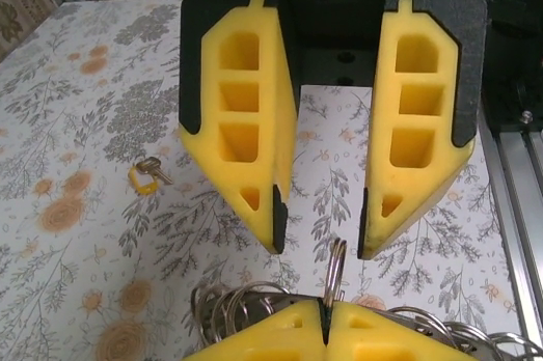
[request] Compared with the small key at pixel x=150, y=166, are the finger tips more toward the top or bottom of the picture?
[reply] bottom
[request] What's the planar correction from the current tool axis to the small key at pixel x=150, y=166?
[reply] left: 18.9 cm, down: 11.5 cm
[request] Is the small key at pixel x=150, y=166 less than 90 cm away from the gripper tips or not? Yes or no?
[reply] yes
